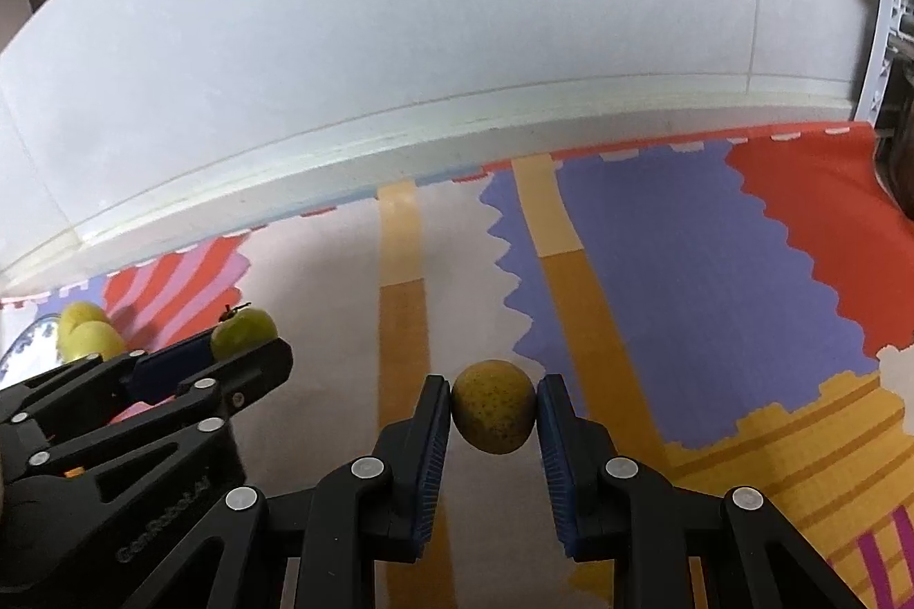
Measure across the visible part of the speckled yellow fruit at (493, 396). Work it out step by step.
True size: about 2.7 cm
Edge pixels: (493, 360), (493, 453)
Size in pixels = 453 - 360 = 93 px
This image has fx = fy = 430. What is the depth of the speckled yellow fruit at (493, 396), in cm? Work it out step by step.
Distance = focal length * true size / size in pixels = 430 * 2.7 / 93 = 12.5 cm
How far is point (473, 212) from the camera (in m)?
0.257
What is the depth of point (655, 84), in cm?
25.3
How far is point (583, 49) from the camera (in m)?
0.235
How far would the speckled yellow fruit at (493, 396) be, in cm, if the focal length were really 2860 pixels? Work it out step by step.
Distance = focal length * true size / size in pixels = 2860 * 2.7 / 93 = 83.0 cm
